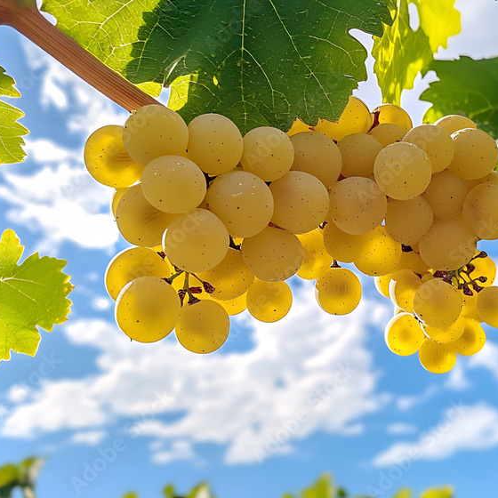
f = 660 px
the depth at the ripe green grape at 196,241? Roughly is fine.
16 centimeters
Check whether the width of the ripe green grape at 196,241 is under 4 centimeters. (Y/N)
Y
